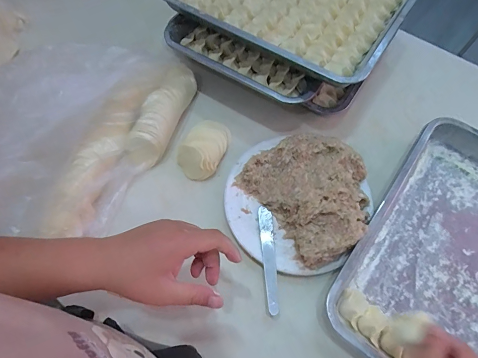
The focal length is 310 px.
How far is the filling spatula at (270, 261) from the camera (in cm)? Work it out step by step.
Edge pixels: (264, 206), (274, 316)
Actual span ≈ 16.0 cm
Span in pixels = √((274 − 264)² + (316 − 206)²) = 110 px
Distance = focal length × actual span / span in pixels = 310 × 16.0 / 110 = 45.1 cm
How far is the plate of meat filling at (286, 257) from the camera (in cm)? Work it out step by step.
Edge pixels: (225, 186), (348, 254)
Actual span ≈ 21.1 cm
Span in pixels = √((348 − 225)² + (254 − 186)²) = 141 px
Distance = focal length × actual span / span in pixels = 310 × 21.1 / 141 = 46.4 cm
